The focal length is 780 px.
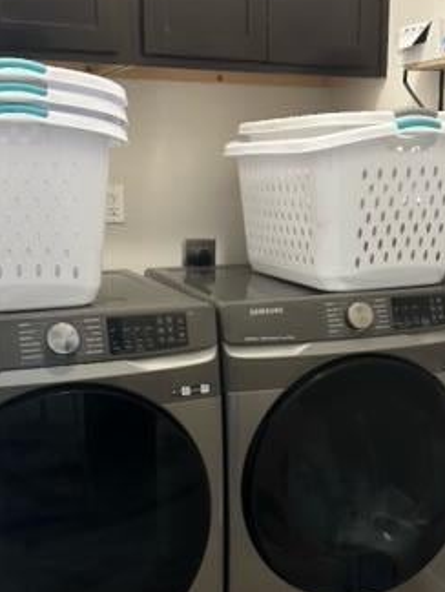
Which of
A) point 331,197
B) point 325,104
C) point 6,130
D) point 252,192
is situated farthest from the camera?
point 325,104

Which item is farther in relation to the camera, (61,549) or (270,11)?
(270,11)

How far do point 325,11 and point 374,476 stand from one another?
4.07 feet

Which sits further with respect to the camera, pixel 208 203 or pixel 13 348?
pixel 208 203

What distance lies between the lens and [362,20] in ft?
7.16

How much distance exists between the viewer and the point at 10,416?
1468 millimetres

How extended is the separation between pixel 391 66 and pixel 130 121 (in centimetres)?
76

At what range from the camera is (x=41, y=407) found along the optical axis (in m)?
1.49

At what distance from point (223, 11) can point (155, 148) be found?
17.4 inches

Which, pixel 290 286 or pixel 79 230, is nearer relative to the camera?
pixel 79 230

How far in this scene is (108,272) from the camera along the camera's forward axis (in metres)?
2.19

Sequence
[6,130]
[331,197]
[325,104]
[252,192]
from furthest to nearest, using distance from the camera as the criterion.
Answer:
1. [325,104]
2. [252,192]
3. [331,197]
4. [6,130]

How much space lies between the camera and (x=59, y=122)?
1454 mm

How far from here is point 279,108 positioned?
2450mm

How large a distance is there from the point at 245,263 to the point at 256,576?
1.00 meters

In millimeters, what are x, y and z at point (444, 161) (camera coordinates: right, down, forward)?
(511, -310, 1801)

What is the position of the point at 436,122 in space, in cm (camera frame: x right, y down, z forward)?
(48, -39, 175)

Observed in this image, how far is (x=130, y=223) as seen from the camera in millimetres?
2289

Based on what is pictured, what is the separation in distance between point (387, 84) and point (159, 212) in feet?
2.48

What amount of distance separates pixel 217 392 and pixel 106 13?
980 millimetres

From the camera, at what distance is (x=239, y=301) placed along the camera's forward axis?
1.70 m

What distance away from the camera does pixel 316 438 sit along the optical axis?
175cm

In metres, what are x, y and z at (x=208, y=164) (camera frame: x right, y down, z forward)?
(-0.04, -0.40, 2.37)
